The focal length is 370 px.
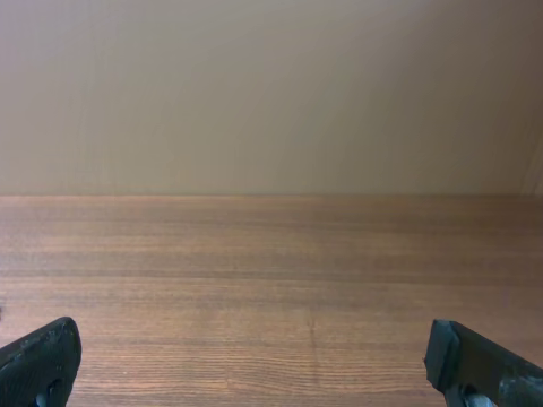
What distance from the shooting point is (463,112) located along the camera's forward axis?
1.927ft

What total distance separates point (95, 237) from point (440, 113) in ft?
1.80

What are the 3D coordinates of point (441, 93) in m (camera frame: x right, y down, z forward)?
(0.263, -0.171, 0.573)

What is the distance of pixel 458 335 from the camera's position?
0.284ft

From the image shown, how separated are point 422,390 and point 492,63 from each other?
0.49m

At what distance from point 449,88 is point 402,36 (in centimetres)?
11.3

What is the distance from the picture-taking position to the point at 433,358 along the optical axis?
9.8 centimetres

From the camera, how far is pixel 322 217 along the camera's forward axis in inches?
21.98

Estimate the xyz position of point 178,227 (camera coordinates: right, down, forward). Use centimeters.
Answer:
(-13.3, 3.5, 51.9)

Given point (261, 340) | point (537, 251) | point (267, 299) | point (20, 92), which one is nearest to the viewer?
point (261, 340)

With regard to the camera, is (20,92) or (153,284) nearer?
(153,284)

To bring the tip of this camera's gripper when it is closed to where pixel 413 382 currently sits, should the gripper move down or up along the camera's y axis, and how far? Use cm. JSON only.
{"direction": "down", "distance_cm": 11.1}

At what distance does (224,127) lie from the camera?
1.893 feet

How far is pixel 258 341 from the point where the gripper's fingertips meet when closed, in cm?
25.7

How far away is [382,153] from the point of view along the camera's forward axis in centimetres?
61.0

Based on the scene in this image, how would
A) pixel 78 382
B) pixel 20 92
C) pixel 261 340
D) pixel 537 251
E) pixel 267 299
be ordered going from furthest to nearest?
pixel 20 92 → pixel 537 251 → pixel 267 299 → pixel 261 340 → pixel 78 382

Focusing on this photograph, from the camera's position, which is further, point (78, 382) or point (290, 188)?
point (290, 188)

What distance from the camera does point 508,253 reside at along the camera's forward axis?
1.573 feet

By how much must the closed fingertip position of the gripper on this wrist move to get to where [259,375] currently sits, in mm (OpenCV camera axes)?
(-7, 108, 207)

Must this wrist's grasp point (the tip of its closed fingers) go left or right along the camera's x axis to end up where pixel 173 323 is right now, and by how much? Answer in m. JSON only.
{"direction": "left", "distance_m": 0.092}

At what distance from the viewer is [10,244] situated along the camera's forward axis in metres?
0.47

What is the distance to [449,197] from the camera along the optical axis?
25.18 inches

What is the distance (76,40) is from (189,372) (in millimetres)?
478

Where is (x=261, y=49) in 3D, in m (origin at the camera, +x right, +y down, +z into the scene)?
(-0.014, -0.224, 0.531)

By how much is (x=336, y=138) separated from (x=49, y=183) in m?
0.48

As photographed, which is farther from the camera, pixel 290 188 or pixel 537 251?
pixel 290 188

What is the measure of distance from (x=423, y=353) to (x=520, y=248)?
0.868ft
